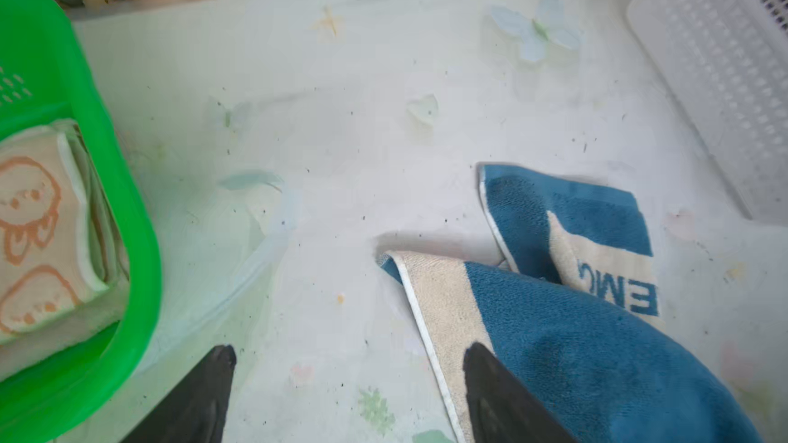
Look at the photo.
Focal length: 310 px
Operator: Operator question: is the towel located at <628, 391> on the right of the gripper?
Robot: Yes.
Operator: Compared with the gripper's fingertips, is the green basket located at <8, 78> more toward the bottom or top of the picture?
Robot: Top.
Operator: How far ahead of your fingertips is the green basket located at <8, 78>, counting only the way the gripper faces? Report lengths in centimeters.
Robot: Approximately 18.8 centimeters.
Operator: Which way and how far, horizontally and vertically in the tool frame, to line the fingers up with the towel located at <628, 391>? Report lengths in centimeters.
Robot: Right 22.0 centimeters, down 15.2 centimeters.
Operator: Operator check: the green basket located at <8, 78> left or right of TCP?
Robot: Left.
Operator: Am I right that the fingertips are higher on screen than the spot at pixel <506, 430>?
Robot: Yes.
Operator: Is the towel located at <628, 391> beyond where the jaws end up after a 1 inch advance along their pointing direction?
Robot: Yes.
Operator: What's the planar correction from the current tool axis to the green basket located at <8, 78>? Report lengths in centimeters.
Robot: Left 26.0 centimeters, up 5.4 centimeters.
